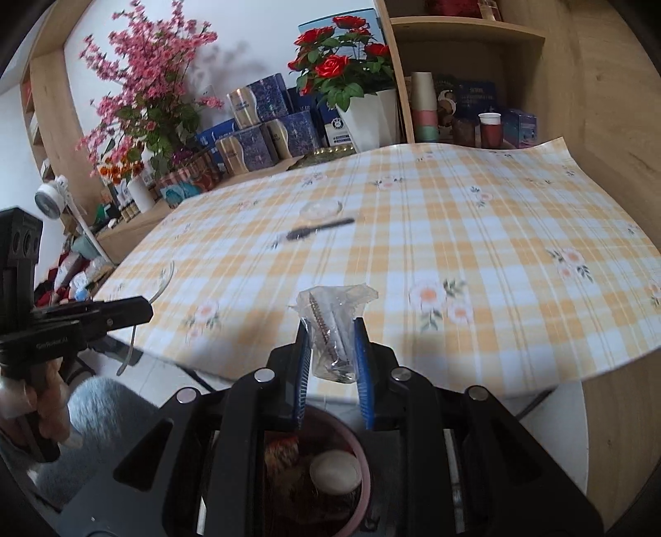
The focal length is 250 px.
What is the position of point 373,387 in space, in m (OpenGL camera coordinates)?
(0.013, -0.039, -0.074)

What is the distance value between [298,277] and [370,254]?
0.092m

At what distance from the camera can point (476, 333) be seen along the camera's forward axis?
0.193 metres

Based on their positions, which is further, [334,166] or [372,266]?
[334,166]

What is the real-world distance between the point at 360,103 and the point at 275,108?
1.236 ft

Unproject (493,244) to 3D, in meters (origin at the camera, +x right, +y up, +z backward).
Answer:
(0.201, 0.026, -0.268)

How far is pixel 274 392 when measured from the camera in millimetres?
72

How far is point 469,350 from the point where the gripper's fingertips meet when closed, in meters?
0.133

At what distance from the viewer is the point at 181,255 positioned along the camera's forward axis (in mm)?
445

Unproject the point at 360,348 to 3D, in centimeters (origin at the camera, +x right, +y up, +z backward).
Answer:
(1.2, -3.3, -9.6)

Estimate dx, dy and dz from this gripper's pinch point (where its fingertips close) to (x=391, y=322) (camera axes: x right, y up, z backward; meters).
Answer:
(0.056, -0.017, -0.100)

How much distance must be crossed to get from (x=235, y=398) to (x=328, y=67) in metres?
0.602

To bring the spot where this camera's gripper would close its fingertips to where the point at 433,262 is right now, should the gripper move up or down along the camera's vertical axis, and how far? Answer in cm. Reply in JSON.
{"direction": "up", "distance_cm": 3.9}

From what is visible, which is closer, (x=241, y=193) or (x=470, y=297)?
(x=470, y=297)

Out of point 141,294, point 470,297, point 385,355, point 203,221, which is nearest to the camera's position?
point 385,355

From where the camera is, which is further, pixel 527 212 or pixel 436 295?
pixel 527 212

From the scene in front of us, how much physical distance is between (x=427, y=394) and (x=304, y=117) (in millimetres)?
892

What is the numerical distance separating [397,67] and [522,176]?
363mm

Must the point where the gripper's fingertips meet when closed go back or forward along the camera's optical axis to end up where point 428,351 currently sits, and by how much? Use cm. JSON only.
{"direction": "forward", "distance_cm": 6.7}

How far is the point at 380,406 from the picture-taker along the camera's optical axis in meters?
0.067

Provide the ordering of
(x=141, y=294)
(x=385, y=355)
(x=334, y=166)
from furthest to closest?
(x=334, y=166)
(x=141, y=294)
(x=385, y=355)

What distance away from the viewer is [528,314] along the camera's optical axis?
18.6cm

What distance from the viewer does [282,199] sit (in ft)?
1.679

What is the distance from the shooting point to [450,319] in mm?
212

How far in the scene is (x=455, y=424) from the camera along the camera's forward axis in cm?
6.1

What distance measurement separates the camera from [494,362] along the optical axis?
16.8 centimetres

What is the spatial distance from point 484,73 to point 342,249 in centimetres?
87.9
